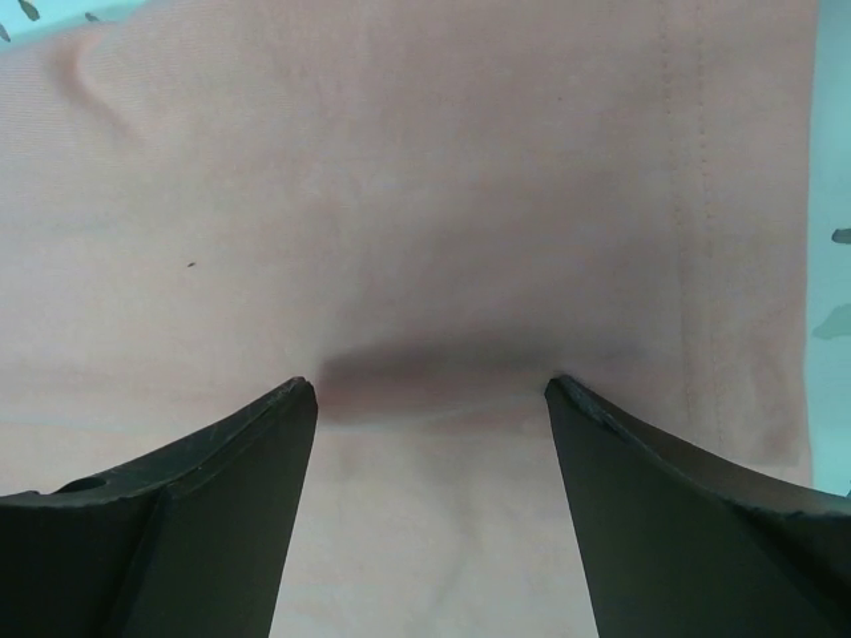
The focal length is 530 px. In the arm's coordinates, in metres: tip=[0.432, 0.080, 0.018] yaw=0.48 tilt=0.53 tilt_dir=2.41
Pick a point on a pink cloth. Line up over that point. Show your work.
Pink cloth: at (420, 206)
Where the gripper would land: (437, 375)
Gap right in the image ≈ -0.004 m
Gap up in the image ≈ 0.051 m
Image right, in the arm's axes = (cos(yaw), sin(yaw)) = (cos(0.48), sin(0.48)) = (0.887, 0.462)
Image up, in the arm's axes = (-sin(yaw), cos(yaw)) = (-0.462, 0.887)
Move = gap right * image right + gap up * image up = -0.004 * (0.887, 0.462) + 0.051 * (-0.462, 0.887) = (-0.027, 0.043) m
New position = tip + move = (0.432, 0.080) + (-0.027, 0.043) = (0.405, 0.123) m
Distance to move = sqrt((-0.027)^2 + 0.043^2) = 0.051 m
Lined up before the move (within 0.02 m)? 0.051 >= 0.02, so no
